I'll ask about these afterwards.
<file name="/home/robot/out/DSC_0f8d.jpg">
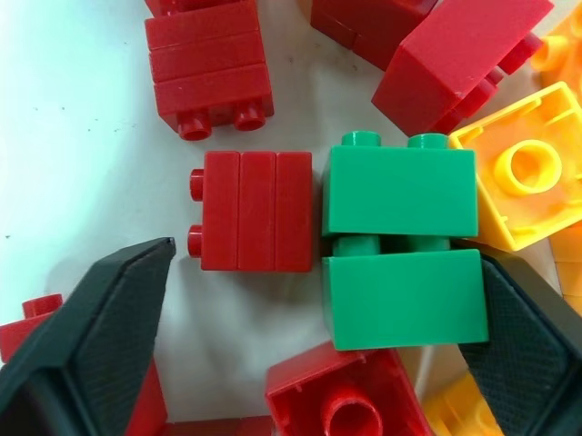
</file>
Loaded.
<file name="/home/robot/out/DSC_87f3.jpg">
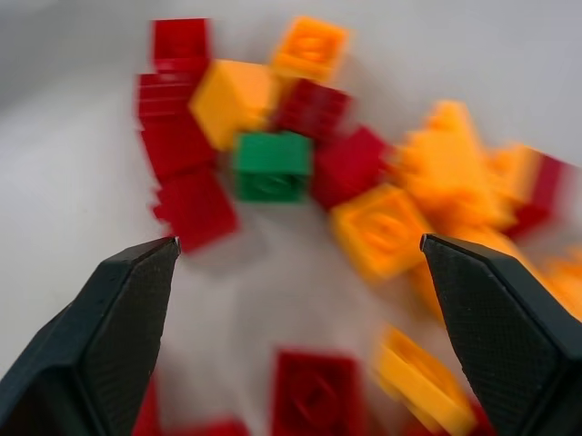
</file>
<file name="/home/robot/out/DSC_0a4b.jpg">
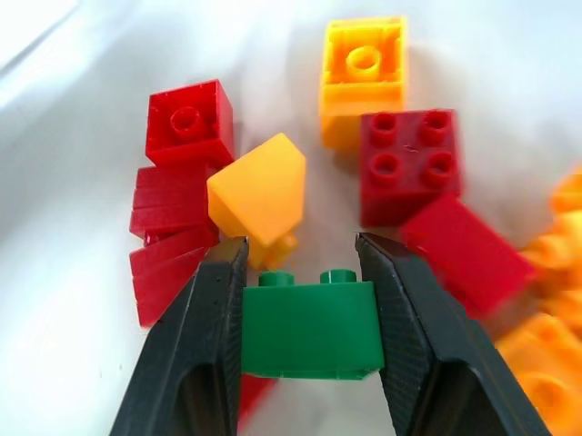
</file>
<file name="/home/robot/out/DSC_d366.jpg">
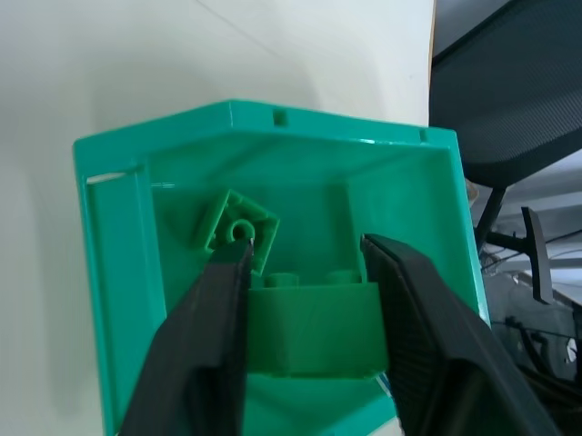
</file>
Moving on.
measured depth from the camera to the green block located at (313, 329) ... 78 mm
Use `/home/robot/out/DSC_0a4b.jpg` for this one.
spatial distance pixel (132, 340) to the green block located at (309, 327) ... 81 mm
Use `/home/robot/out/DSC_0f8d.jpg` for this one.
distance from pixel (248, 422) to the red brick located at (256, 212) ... 60 mm
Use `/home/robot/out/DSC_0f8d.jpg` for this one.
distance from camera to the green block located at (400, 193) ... 78 mm
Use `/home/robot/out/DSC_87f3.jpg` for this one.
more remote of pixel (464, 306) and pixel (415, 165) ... pixel (415, 165)
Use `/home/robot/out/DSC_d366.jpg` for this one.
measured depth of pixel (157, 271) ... 109 mm
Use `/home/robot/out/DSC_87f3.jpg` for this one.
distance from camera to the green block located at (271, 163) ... 144 mm
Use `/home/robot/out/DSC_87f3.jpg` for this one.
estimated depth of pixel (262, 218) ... 163 mm
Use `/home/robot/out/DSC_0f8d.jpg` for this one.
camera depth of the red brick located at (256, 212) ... 89 mm
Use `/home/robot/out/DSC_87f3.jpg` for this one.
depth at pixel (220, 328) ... 144 mm
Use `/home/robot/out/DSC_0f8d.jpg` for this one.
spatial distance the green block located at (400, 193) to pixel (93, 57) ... 107 mm
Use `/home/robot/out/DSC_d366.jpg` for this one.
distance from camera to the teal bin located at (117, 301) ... 111 mm
